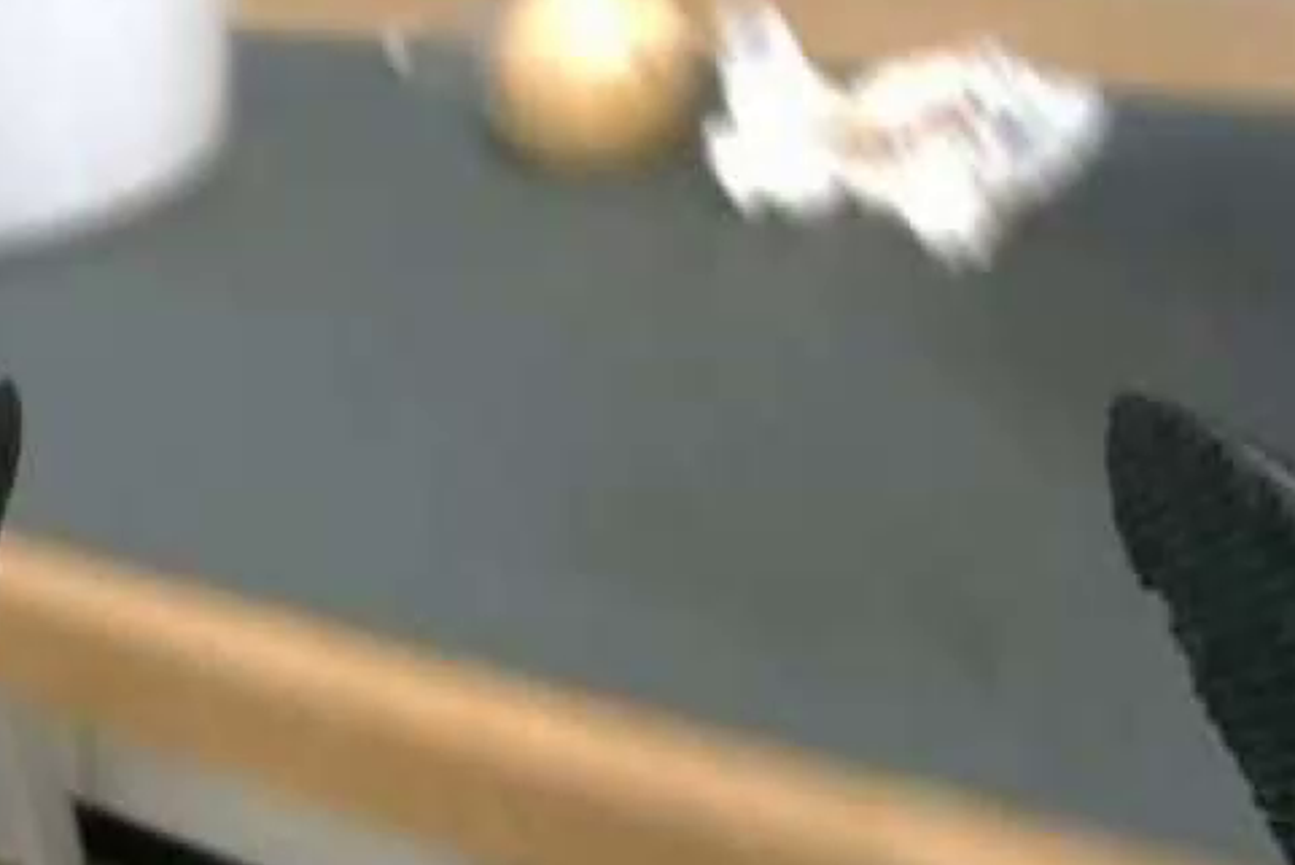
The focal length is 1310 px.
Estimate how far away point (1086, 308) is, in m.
0.373
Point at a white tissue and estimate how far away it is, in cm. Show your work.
Pixel: (957, 144)
Edges: (724, 110), (1077, 173)
Span in the image = sqrt((1077 - 724)**2 + (173 - 110)**2) = 359 px
Real span ~ 12.5 cm
Distance = focal length * real span / span in the image = 1310 * 12.5 / 359 = 45.6 cm
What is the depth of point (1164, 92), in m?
0.531
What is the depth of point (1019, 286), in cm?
38.9
